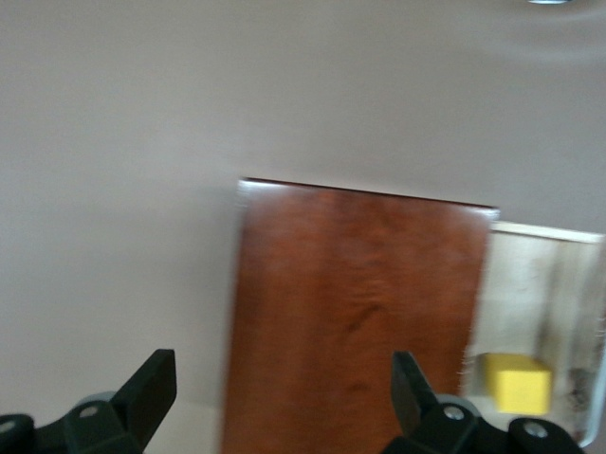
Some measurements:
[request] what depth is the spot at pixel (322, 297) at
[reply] 0.389 metres
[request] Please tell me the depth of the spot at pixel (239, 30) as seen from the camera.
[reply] 0.604 metres
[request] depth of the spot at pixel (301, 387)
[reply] 0.399 metres
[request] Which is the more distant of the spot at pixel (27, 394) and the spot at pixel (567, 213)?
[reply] the spot at pixel (27, 394)
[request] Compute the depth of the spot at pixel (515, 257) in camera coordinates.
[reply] 0.550 metres
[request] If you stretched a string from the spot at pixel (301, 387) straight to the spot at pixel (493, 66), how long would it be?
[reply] 0.521 metres
